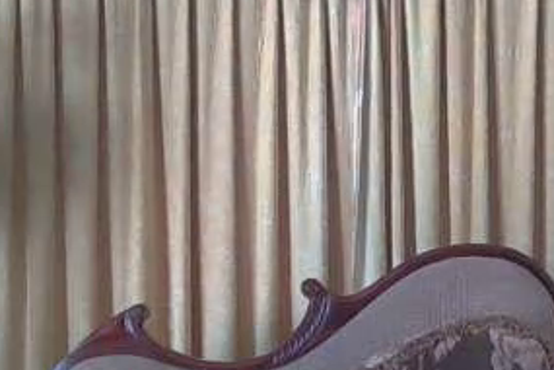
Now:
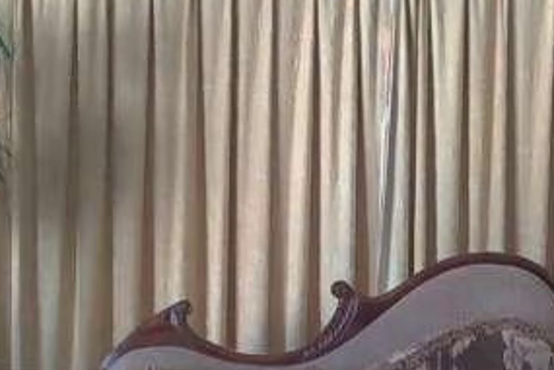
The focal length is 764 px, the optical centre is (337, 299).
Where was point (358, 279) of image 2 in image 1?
[332, 276]
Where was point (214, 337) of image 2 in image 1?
[178, 343]
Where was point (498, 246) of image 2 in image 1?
[482, 237]
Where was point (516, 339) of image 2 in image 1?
[504, 339]
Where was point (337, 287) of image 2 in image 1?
[307, 285]
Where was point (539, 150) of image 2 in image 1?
[523, 133]
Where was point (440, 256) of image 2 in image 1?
[419, 249]
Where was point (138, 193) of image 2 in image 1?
[92, 188]
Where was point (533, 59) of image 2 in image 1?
[515, 35]
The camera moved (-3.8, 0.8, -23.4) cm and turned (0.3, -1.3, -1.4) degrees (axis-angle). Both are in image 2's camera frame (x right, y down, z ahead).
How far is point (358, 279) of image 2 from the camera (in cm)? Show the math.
Match in image 1: (332, 276)
Lens distortion: small
With the camera's turn undone = (332, 276) rotated by (-0.3, 1.3, 1.4) degrees = (350, 280)
Parallax in x = 350 - 358 = -8 px, too small to triangulate
Depth by eye ≈ 317.3 cm
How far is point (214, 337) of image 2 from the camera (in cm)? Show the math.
Match in image 1: (178, 343)
Lens distortion: small
With the camera's turn undone = (178, 343) rotated by (-0.3, 1.3, 1.4) degrees = (195, 343)
Parallax in x = 195 - 214 = -19 px
Pixels from centre = 195 - 337 = -142 px
Depth = (focal length · move right - pixels from centre · move ahead) / parallax = (764 · (-3.8) - (-142) · (-23.4)) / (-19) = (-2903.2 - 3322.8) / (-19) = -6226 / (-19) = 327.7 cm
